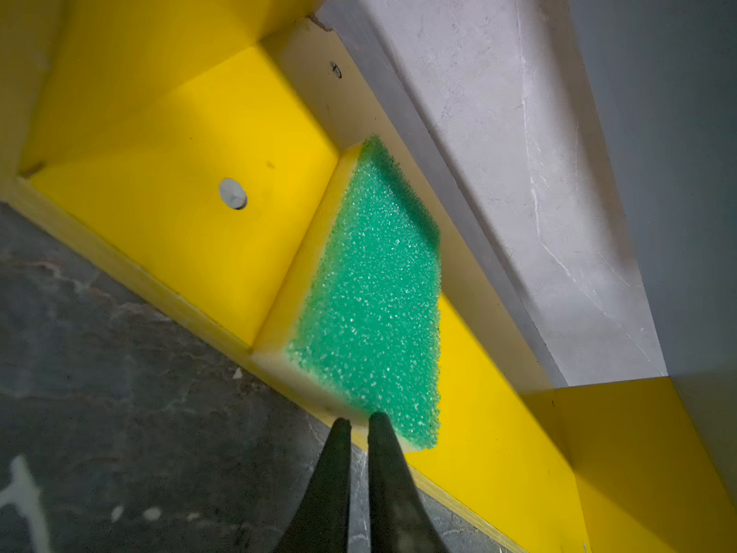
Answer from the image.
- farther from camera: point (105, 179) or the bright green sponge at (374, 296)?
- the bright green sponge at (374, 296)
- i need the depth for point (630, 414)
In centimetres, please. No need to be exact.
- approx. 37 centimetres
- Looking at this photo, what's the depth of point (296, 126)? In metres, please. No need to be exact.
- approx. 0.13 metres
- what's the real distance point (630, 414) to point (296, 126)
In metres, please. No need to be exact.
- approx. 0.46 metres
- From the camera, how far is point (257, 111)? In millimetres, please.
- approx. 117 millimetres
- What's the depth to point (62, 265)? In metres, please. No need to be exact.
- approx. 0.07 metres
